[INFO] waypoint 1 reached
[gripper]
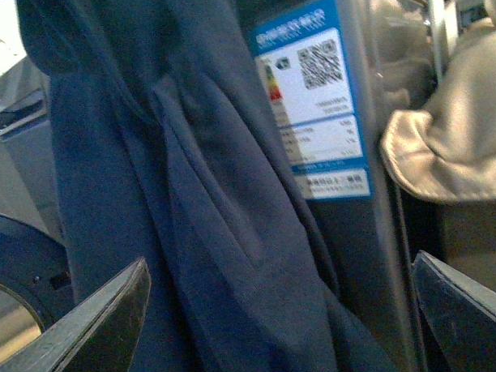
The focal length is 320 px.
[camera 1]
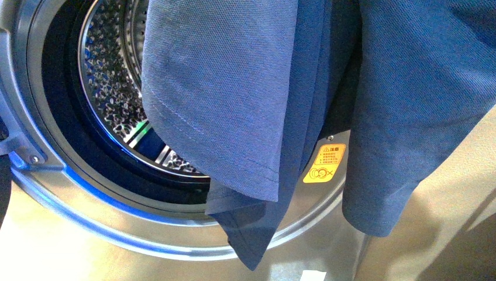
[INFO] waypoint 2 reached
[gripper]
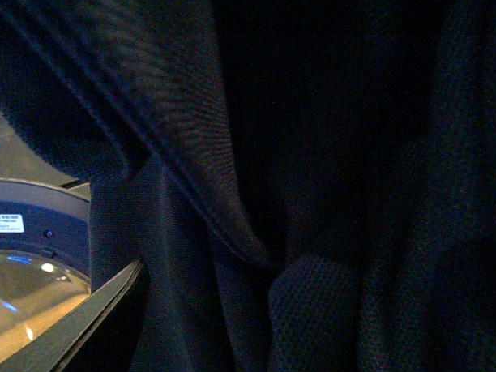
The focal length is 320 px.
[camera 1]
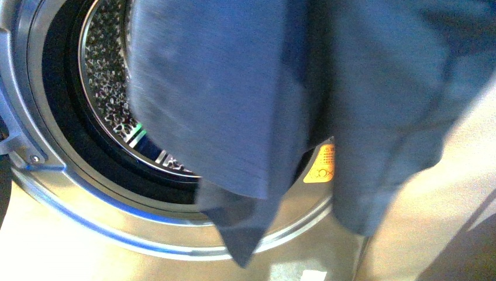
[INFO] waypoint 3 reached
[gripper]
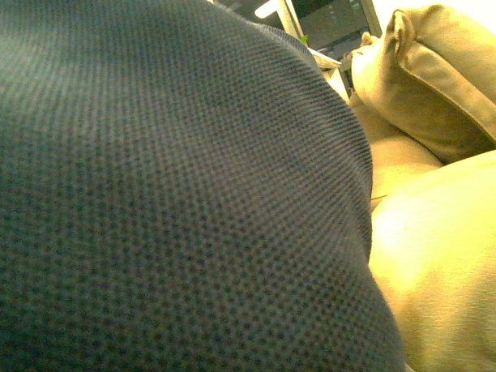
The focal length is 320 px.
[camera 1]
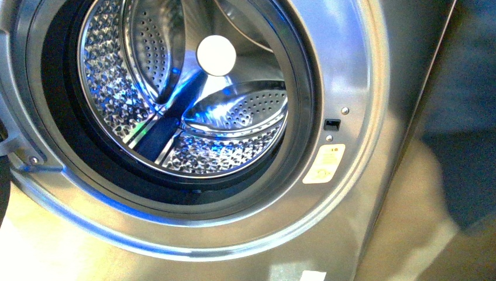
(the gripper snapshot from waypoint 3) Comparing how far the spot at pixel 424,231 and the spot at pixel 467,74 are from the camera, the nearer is the spot at pixel 424,231.
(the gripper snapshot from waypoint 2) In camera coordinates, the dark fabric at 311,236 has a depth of 7.7 centimeters.
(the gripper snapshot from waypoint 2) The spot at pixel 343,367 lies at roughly 7.0 centimeters from the camera.
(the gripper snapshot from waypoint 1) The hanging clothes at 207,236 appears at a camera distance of 15.7 centimeters.
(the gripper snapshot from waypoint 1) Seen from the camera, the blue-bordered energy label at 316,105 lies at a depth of 22.3 centimeters.
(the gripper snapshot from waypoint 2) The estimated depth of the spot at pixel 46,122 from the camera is 6.5 centimeters.
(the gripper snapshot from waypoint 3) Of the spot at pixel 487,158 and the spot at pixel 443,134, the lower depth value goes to the spot at pixel 487,158.
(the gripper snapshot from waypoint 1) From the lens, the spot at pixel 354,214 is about 24.2 centimeters away.
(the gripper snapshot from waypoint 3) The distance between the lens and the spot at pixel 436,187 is 30.1 centimeters.
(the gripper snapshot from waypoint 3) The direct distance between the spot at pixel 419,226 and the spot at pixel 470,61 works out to 33.0 centimeters.
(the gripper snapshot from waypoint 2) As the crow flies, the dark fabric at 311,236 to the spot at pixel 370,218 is 1.4 centimeters.
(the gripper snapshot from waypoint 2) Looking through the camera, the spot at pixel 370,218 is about 7.2 centimeters away.
